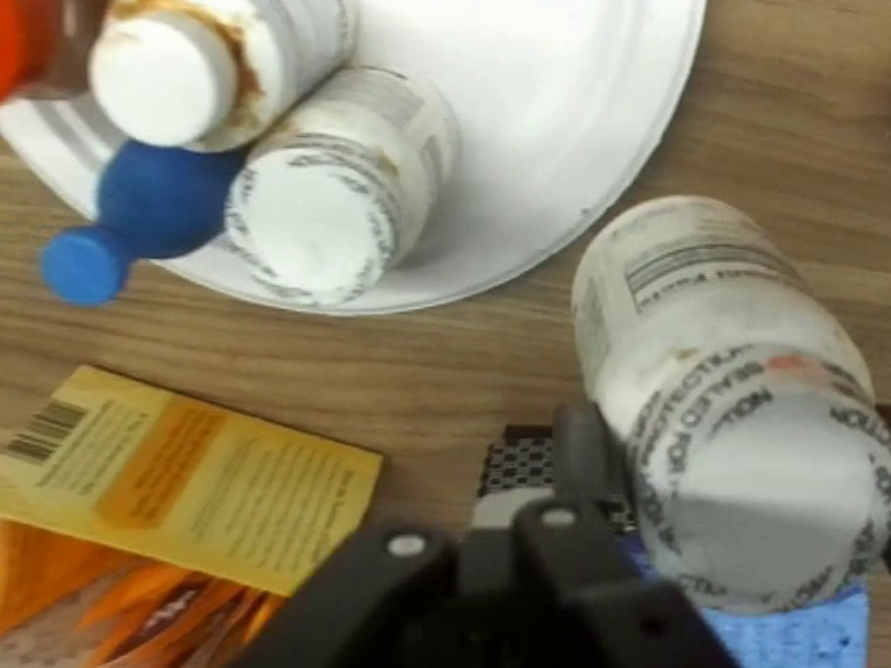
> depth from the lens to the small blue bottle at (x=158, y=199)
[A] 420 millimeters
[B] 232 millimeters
B
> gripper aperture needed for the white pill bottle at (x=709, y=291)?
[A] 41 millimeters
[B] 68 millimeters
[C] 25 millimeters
A
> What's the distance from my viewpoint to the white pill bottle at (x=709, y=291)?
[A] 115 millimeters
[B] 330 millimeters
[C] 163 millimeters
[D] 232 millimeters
C
